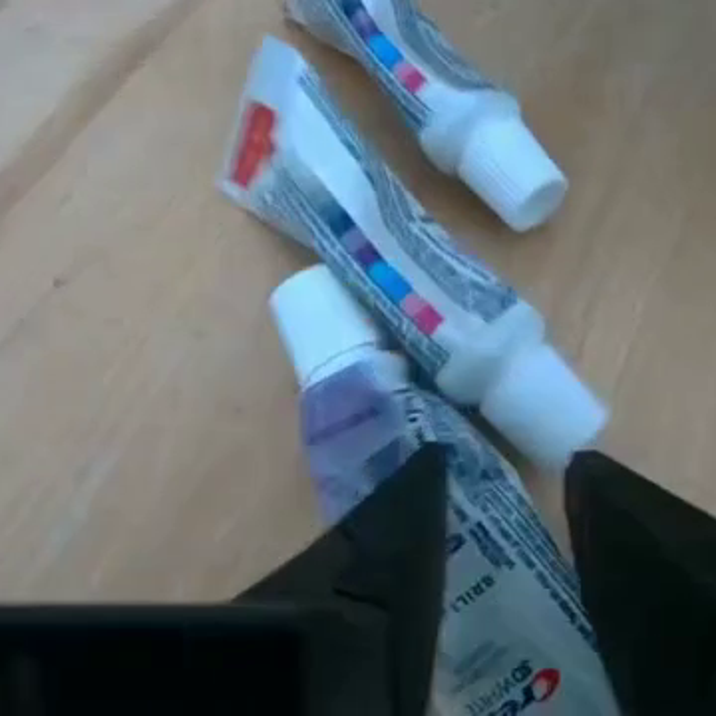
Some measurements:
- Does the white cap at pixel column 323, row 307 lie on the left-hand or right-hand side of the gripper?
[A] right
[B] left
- B
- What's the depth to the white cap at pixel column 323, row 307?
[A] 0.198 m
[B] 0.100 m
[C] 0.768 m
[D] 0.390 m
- B
